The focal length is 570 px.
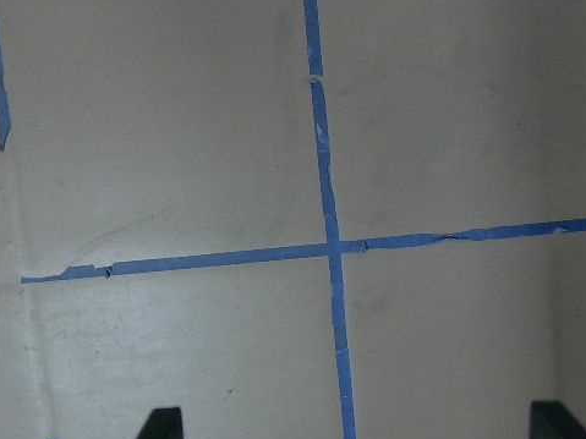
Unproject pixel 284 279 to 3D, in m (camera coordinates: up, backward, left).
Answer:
(-0.048, -0.452, 0.007)

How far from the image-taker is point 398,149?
43.6 cm

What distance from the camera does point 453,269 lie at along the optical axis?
0.446m

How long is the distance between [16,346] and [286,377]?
22.0cm

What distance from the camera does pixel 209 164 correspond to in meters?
0.442

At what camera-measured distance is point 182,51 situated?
432mm

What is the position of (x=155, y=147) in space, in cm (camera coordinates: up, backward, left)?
(5.6, -44.2, 10.6)

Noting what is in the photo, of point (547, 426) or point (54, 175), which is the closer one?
point (547, 426)

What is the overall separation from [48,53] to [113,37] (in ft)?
0.168

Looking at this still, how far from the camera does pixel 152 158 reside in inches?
17.46

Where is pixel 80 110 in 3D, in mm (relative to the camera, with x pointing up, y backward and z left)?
(84, -440, 163)

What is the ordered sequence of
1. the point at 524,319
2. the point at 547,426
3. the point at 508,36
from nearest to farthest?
1. the point at 547,426
2. the point at 508,36
3. the point at 524,319

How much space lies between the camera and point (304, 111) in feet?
1.425

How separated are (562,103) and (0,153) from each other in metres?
0.434

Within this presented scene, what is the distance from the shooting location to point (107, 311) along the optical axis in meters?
0.461

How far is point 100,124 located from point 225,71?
0.104 metres

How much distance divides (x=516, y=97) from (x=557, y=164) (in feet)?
0.200

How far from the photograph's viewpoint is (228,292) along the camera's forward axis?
1.494ft

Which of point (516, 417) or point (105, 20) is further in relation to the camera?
point (516, 417)

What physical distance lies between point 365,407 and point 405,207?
0.167 meters

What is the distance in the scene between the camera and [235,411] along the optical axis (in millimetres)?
468

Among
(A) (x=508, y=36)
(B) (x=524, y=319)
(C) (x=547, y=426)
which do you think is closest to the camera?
(C) (x=547, y=426)
